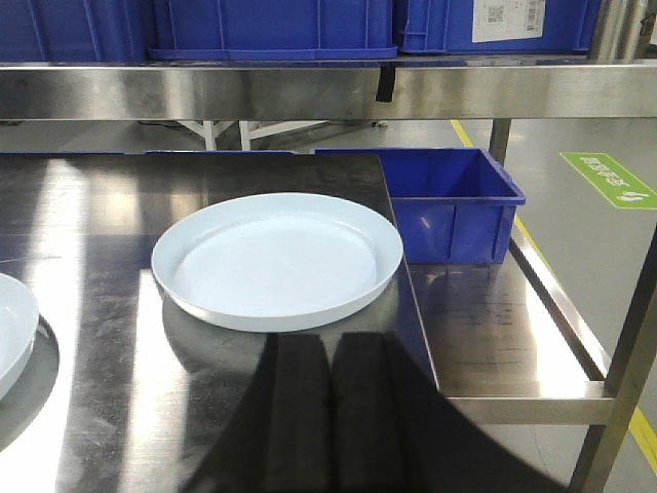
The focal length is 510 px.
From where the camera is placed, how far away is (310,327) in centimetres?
31.6

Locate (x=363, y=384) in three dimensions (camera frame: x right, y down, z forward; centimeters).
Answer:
(0.7, 2.9, 9.7)

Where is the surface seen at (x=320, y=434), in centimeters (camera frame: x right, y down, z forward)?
(-0.1, 3.2, 8.0)

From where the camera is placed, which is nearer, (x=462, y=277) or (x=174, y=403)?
(x=174, y=403)

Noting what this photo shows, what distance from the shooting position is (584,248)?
1960 millimetres

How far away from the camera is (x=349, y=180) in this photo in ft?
1.808

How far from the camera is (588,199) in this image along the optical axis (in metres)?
2.318

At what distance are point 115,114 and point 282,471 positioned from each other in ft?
1.995

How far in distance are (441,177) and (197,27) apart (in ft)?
2.042

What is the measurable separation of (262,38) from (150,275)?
48.4 cm

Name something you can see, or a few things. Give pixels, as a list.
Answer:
- blue bin (452, 200)

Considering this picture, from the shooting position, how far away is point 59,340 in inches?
12.66

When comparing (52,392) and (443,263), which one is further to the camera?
(443,263)

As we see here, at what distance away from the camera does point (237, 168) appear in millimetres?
583

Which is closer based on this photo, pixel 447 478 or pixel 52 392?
pixel 447 478

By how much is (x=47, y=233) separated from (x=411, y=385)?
1.455 feet

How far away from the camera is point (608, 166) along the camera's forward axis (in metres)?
2.644

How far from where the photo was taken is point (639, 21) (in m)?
0.587
